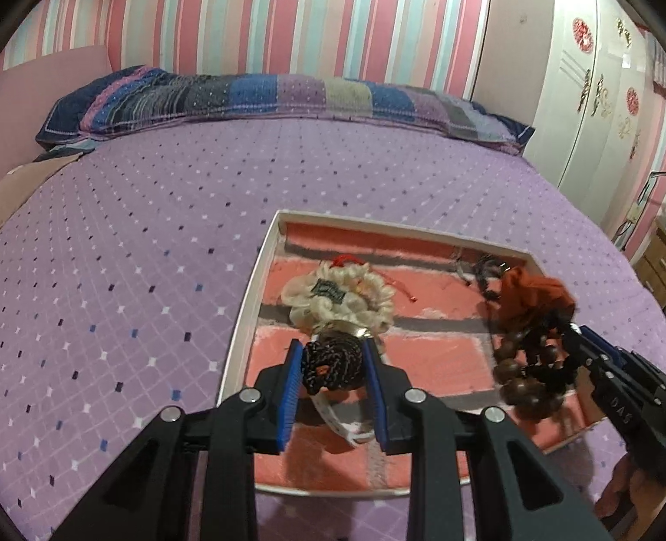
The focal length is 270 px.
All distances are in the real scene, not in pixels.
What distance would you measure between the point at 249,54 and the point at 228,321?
59.50 inches

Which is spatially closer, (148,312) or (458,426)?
(458,426)

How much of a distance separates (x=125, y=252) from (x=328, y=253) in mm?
240

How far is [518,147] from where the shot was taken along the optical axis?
3.085ft

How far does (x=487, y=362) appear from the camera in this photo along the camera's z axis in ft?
0.65

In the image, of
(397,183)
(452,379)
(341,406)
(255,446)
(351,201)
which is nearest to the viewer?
(255,446)

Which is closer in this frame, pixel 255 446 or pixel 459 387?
pixel 255 446

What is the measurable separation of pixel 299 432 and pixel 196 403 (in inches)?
2.84

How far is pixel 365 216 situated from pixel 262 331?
0.21 m

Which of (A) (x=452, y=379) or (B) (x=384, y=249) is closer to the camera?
(A) (x=452, y=379)

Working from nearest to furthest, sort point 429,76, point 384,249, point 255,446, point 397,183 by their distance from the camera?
1. point 255,446
2. point 384,249
3. point 397,183
4. point 429,76

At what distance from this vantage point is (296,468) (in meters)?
0.13

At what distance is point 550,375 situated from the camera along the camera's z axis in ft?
0.50

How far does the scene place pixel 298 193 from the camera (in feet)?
1.19

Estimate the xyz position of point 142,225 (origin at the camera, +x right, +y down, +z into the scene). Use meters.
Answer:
(-0.247, -0.059, 0.279)

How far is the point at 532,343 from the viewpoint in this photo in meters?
0.18

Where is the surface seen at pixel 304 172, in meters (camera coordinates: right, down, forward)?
(-0.047, -0.163, 0.421)

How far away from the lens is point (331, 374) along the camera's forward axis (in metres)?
0.11

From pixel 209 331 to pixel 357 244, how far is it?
0.566 feet

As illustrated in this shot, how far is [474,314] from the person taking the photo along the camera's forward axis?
0.24 meters

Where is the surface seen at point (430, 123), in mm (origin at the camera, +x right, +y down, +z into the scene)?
(367, -556, 850)

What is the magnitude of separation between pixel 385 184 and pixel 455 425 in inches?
16.31

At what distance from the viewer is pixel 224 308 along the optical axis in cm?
20.9
